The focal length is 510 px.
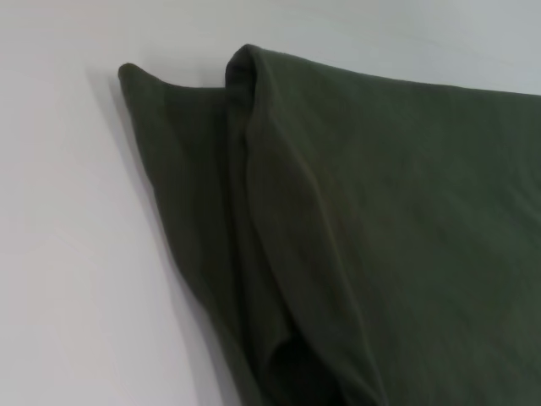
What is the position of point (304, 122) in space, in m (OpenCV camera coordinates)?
(0.023, -0.047, 0.289)

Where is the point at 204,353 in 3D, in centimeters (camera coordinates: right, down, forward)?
(-2.3, 5.6, 19.6)

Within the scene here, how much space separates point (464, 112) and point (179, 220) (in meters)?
0.267

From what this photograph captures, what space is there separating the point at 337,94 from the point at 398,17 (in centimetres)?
17.1

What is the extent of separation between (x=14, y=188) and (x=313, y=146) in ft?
0.492

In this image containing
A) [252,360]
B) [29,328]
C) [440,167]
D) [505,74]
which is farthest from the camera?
[505,74]

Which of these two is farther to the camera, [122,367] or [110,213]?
[110,213]

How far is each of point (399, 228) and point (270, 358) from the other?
0.380ft

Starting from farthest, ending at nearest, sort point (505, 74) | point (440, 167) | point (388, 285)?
point (505, 74), point (440, 167), point (388, 285)

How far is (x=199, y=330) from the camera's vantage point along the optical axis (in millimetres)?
200

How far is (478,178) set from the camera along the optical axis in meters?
0.353

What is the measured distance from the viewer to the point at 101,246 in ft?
0.658

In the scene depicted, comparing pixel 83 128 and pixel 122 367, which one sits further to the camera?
pixel 83 128

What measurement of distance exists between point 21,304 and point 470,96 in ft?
1.190

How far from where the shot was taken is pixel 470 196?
0.334 metres

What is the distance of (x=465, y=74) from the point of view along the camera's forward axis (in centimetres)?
44.1

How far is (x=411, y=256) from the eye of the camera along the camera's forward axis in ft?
0.900

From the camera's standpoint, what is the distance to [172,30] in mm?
297

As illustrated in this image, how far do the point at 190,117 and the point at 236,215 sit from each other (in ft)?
0.196

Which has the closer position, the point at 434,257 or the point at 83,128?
the point at 83,128

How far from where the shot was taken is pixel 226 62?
11.90 inches

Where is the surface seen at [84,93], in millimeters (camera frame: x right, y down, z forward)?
(-84, -52, 241)

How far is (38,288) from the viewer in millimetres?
181
